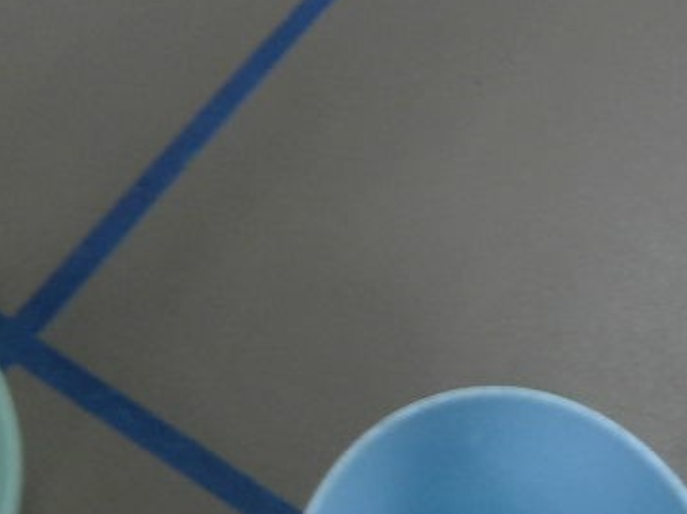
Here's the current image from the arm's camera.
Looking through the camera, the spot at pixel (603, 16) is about 38 centimetres away.
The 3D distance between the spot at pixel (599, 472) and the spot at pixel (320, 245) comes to 16 centimetres.
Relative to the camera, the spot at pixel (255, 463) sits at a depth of 27 centimetres.
